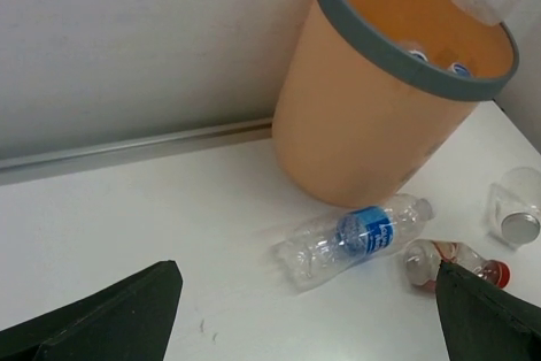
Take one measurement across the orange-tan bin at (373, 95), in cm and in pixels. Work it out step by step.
Real size: about 20.2 cm
Opposite edges: (308, 16), (441, 144)
Size in the image = sqrt((441 - 308)^2 + (144 - 16)^2) = 185 px
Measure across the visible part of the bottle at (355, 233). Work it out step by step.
Real size: about 5.8 cm
Opposite edges: (346, 213), (366, 257)
Size in the image = sqrt((366 - 346)^2 + (257 - 213)^2) = 48 px
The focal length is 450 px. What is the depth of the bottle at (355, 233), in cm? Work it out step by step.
Distance = focal length * real size / size in the image = 450 * 5.8 / 48 = 54.4 cm
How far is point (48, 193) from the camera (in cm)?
46.9
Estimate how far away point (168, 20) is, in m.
0.479
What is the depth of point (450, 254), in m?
0.566
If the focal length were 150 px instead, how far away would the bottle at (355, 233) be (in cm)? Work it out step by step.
Distance = focal length * real size / size in the image = 150 * 5.8 / 48 = 18.1 cm
